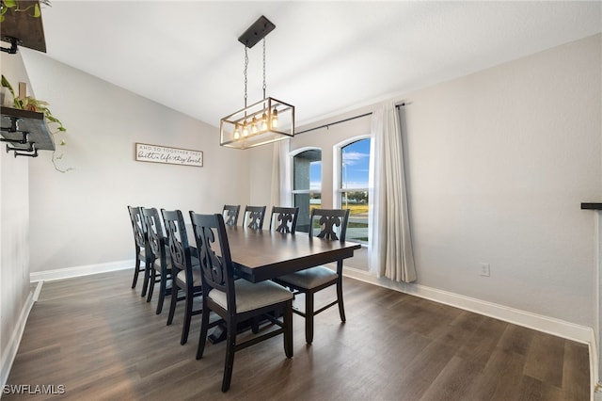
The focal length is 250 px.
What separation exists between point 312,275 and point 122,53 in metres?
3.42

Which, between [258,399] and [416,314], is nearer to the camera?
[258,399]

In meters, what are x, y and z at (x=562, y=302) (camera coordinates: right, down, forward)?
(2.17, 0.85, 2.11)

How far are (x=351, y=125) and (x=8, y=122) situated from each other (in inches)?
132

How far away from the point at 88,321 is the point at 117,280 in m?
1.27

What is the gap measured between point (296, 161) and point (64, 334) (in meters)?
3.84

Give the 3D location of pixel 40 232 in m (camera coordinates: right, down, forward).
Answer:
(-3.47, 0.42, 3.38)

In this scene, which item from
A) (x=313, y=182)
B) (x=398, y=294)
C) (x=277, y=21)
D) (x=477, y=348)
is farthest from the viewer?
(x=313, y=182)

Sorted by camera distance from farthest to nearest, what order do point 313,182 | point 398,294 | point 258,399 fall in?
1. point 313,182
2. point 398,294
3. point 258,399

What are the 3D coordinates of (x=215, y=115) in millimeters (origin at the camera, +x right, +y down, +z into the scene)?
(-1514, -1514, 4508)

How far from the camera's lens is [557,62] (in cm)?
212

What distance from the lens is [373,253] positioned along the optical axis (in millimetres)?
3322

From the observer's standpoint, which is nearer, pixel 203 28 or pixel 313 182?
pixel 203 28

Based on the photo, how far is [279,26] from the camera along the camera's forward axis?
2363 millimetres

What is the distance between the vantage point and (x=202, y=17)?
235cm

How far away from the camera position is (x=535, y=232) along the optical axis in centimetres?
223

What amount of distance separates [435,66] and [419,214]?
62.0 inches

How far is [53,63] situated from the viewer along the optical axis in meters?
3.42

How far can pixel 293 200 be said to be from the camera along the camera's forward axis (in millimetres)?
4855

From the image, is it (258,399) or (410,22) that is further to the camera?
(410,22)

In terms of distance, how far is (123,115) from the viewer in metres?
3.98

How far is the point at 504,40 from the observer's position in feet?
6.98

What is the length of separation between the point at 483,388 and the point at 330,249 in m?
1.22
